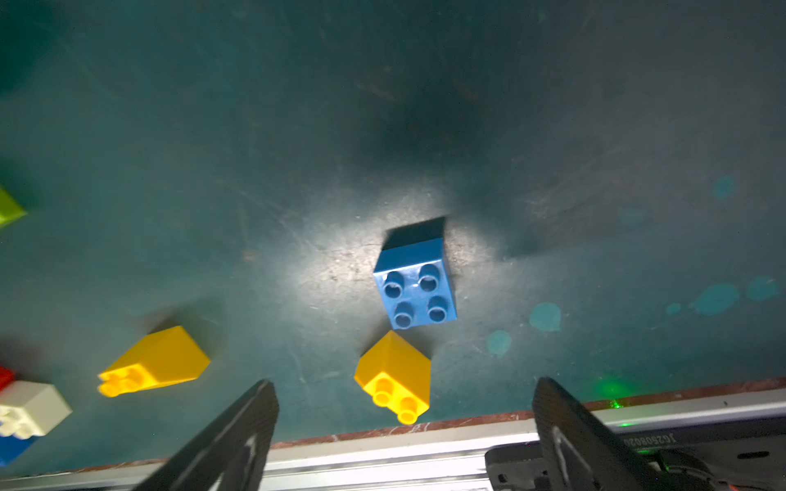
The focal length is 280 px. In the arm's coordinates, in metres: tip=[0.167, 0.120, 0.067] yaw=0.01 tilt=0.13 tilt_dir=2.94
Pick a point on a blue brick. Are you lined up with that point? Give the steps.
Blue brick: at (415, 282)
Spot straight below the gripper: (410, 322)
Gap right in the image ≈ 0.001 m
Gap up in the image ≈ 0.019 m
Image right, in the arm's axes = (cos(yaw), sin(yaw)) = (cos(0.01), sin(0.01)) = (1.000, 0.010)
Image up, in the arm's axes = (-sin(yaw), cos(yaw)) = (-0.010, 1.000)
Move = gap right × image right + gap up × image up = 0.001 × (1.000, 0.010) + 0.019 × (-0.010, 1.000) = (0.001, 0.019) m
New position = tip + move = (0.167, 0.120) + (0.001, 0.019) = (0.168, 0.139) m
Distance to move = √(0.001² + 0.019²) = 0.019 m
Lined up (within 0.02 m)? 0.019 < 0.02, so yes
